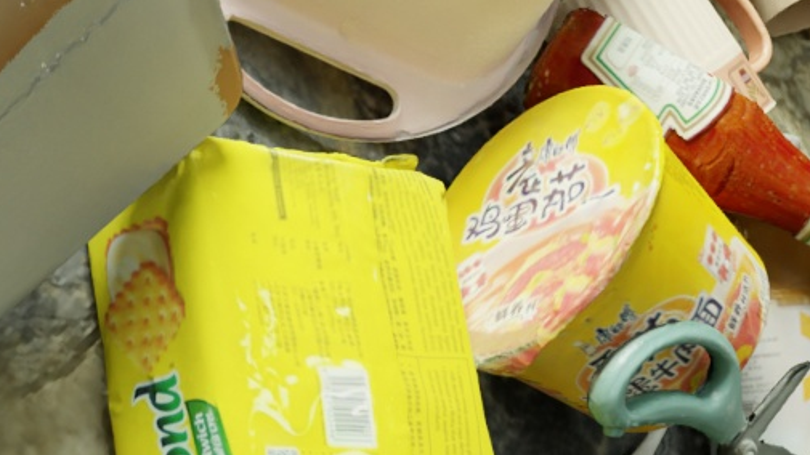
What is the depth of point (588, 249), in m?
0.618
